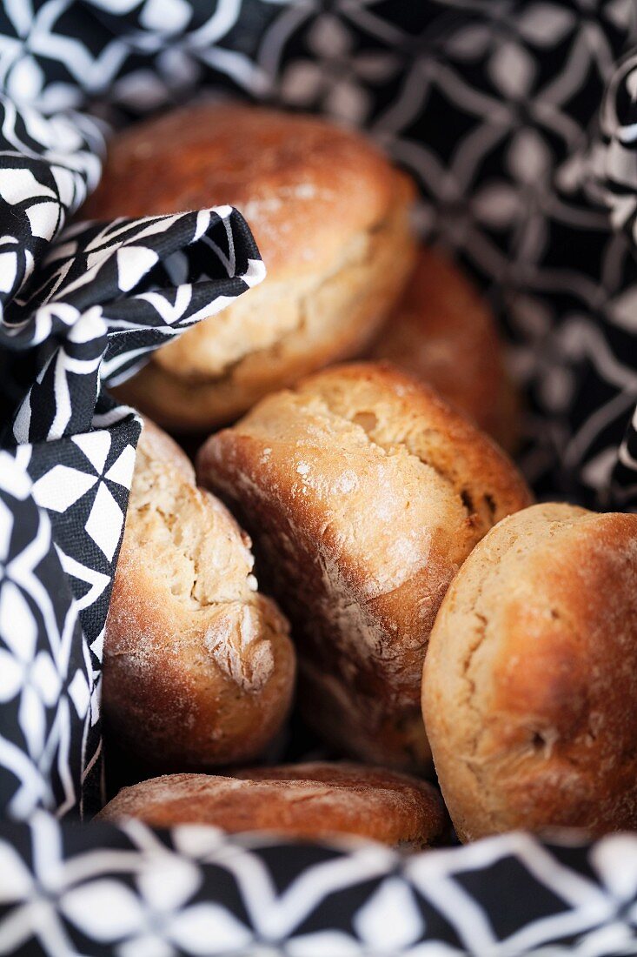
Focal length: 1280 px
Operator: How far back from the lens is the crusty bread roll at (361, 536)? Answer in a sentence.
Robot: Relative to the camera, the crusty bread roll at (361, 536) sits at a depth of 276 mm.
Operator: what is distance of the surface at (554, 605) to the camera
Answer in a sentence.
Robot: In this image, the depth of the surface at (554, 605) is roughly 255 mm.
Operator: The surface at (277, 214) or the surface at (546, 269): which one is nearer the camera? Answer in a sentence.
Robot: Of the surface at (277, 214) and the surface at (546, 269), the lower depth value goes to the surface at (277, 214).
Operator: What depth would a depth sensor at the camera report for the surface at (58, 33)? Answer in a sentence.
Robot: The surface at (58, 33) appears at a camera distance of 323 mm.
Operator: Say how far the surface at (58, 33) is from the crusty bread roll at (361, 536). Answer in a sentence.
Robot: In the real scene, the surface at (58, 33) and the crusty bread roll at (361, 536) are separated by 153 mm, point to point.
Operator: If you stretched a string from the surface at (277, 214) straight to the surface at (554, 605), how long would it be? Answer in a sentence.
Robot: Between the surface at (277, 214) and the surface at (554, 605), the distance is 124 mm.
